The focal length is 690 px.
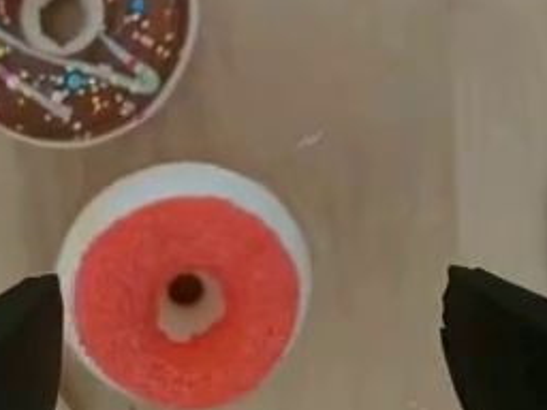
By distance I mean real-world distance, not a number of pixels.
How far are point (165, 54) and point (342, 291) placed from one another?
0.219 feet

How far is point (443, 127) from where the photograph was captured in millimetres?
154

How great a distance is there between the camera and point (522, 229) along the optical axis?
6.39 inches

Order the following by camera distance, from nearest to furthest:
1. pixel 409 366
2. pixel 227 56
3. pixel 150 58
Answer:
1. pixel 150 58
2. pixel 227 56
3. pixel 409 366

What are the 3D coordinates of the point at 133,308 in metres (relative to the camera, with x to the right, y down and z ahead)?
(-0.026, 0.019, 0.126)

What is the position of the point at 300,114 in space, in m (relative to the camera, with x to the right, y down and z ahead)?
(0.005, -0.019, 0.147)

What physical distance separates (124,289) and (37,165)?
1.36 inches

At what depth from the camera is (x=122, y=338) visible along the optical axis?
0.126m

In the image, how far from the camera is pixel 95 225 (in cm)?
13.0

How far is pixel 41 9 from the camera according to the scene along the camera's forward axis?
0.122m

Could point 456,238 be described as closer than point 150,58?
No

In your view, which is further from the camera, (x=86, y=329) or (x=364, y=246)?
(x=364, y=246)

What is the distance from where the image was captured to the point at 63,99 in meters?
0.120

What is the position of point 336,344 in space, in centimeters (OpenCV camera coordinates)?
(1.3, 3.1, 15.8)

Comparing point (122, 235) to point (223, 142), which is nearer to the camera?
point (122, 235)

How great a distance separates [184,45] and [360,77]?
41 mm

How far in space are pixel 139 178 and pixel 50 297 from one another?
48 millimetres

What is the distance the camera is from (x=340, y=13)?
14.5cm

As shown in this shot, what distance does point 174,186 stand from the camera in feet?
0.432

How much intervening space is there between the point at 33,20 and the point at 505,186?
0.106 metres

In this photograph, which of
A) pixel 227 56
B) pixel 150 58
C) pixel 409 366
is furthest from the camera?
pixel 409 366

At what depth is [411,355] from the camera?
162 millimetres
